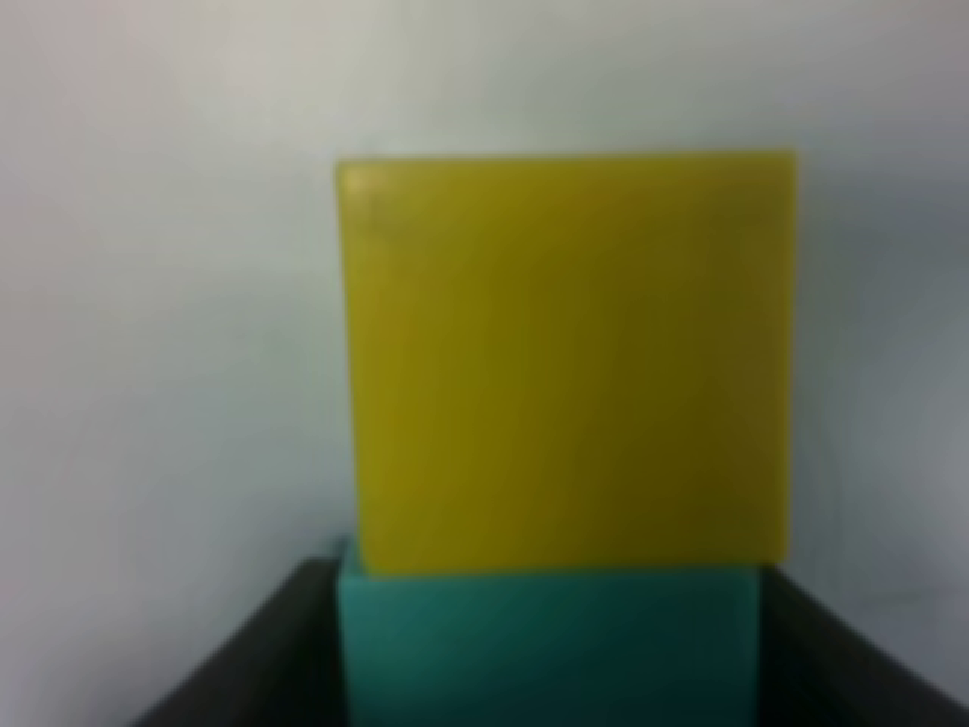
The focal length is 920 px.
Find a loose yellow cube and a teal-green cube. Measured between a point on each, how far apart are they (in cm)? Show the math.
Loose yellow cube: at (568, 356), depth ~ 9.0 cm
Teal-green cube: at (545, 644), depth ~ 9.6 cm
Difference in the image plane ~ 3.0 cm
Depth difference = 9.6 - 9.0 = 0.6 cm
Total distance = sqrt(difference in the image plane**2 + depth difference**2) = sqrt(3.0**2 + 0.6**2) = 3.1 cm
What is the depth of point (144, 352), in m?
0.118
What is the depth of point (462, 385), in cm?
9.1
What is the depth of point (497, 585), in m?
0.095
